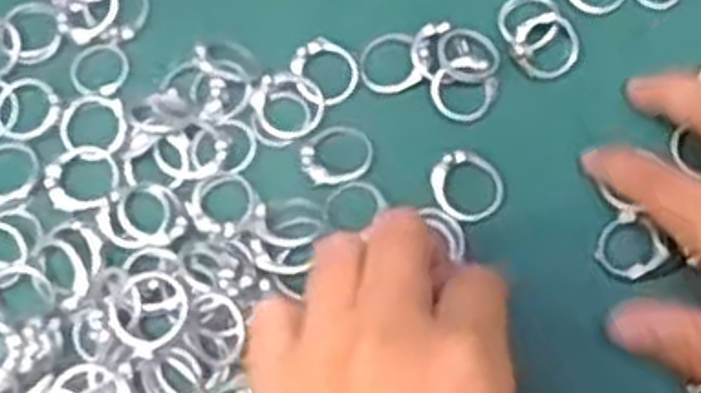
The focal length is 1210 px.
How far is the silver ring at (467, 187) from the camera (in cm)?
37.1
